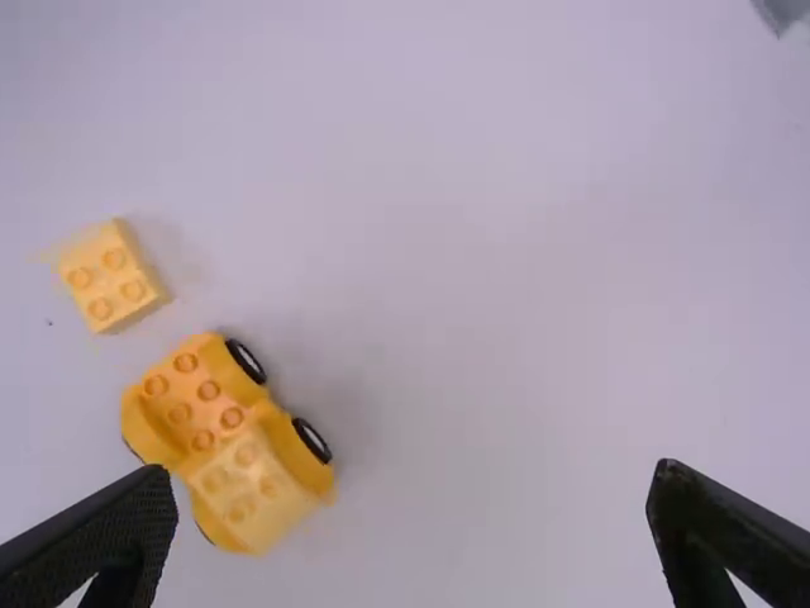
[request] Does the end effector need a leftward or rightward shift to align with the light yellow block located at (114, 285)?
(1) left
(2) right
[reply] (1) left
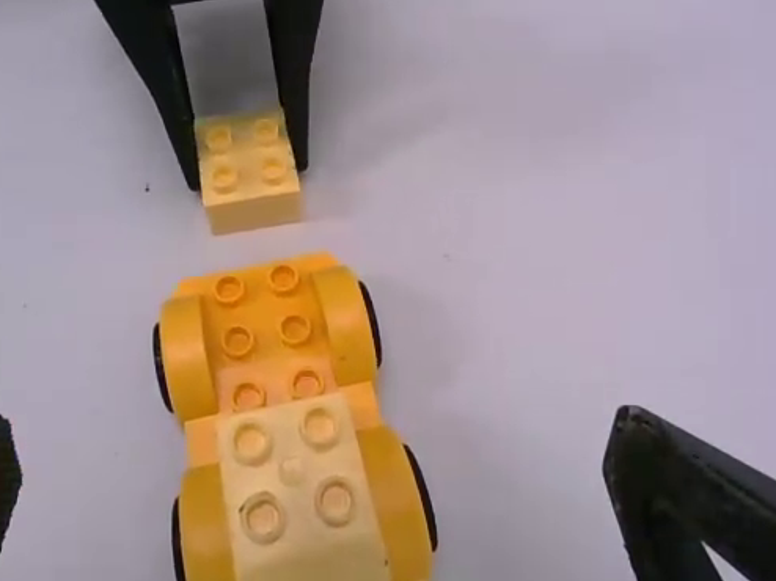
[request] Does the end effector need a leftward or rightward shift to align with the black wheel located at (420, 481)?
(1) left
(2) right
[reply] (2) right
